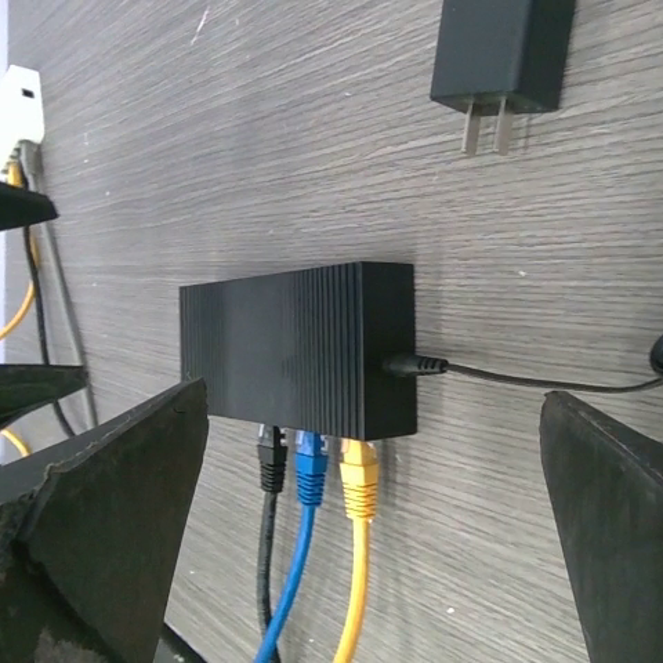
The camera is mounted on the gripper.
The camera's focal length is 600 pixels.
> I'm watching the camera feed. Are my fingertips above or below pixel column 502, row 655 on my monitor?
The fingertips appear above pixel column 502, row 655 in the photo.
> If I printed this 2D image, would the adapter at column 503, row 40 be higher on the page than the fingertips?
Yep.
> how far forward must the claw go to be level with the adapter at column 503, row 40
Still 9.4 centimeters.
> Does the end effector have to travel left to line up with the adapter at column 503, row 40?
Nope
